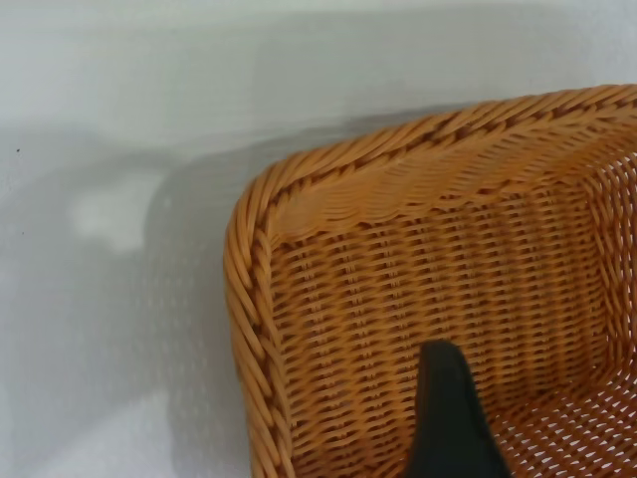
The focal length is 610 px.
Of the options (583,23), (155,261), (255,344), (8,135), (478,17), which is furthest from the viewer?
(583,23)

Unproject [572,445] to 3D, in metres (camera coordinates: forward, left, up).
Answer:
(0.334, -0.134, -0.108)

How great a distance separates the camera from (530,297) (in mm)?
354

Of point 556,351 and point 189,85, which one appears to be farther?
point 556,351

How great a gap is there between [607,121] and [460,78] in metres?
0.091

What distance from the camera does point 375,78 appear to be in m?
0.322

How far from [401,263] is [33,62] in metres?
0.192

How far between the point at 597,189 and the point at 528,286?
7.6 cm

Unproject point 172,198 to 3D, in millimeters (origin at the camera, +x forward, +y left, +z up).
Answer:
(278, 69, 22)

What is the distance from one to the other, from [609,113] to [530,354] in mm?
147

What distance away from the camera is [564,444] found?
1.097 ft

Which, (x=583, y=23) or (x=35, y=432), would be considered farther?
(x=583, y=23)

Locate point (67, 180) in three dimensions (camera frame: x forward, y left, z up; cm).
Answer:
(25.9, 10.9, 2.8)

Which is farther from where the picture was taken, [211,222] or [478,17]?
[478,17]

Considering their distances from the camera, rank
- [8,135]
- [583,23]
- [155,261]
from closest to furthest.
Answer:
1. [8,135]
2. [155,261]
3. [583,23]

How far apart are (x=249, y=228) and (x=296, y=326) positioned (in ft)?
0.355

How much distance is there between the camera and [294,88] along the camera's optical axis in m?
0.302

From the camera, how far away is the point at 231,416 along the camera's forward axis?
0.960 ft

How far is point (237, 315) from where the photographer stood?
0.194 metres

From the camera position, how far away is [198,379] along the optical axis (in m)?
0.285

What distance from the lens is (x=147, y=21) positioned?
0.271 m

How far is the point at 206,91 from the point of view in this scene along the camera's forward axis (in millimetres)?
283
